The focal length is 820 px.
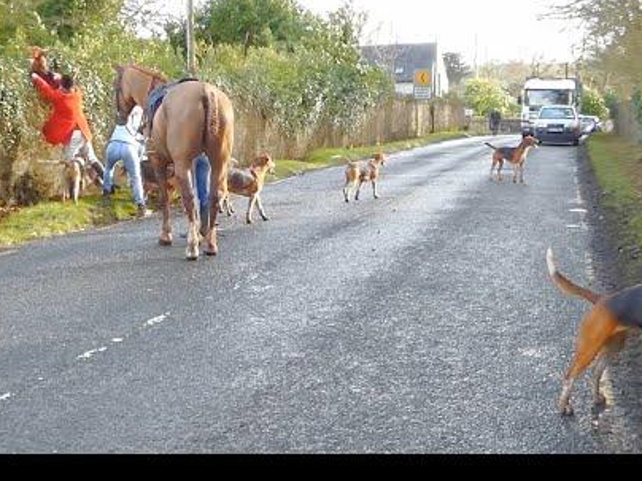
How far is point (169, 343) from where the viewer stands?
5.71 meters

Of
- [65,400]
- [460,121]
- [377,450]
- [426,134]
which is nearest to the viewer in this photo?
[377,450]

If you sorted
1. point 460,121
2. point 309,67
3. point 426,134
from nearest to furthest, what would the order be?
1. point 309,67
2. point 426,134
3. point 460,121

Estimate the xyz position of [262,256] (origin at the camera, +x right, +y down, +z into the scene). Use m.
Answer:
(-0.63, 0.17, 9.05)

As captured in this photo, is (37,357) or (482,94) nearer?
(37,357)

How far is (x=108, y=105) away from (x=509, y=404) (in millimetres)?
12012

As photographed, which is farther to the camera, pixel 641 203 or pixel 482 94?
pixel 482 94

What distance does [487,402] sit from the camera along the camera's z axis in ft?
14.7

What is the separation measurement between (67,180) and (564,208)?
313 inches

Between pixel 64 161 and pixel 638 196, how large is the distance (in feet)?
30.5

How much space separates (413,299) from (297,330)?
4.49 ft

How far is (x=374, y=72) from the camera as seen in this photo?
34622 mm

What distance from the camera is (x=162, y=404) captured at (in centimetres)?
451

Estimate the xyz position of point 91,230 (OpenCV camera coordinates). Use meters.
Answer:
(-3.16, -0.14, 11.41)

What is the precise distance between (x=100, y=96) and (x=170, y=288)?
26.9 feet

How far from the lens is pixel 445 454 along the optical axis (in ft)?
12.3

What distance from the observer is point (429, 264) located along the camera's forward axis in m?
8.55

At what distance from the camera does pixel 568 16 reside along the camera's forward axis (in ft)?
68.4

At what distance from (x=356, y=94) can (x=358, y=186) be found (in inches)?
730

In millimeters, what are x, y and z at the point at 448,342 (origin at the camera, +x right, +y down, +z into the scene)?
(883, 699, 5722)

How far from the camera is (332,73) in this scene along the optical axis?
99.6 ft

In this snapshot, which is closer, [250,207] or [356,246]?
[356,246]

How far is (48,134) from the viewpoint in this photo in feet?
42.3
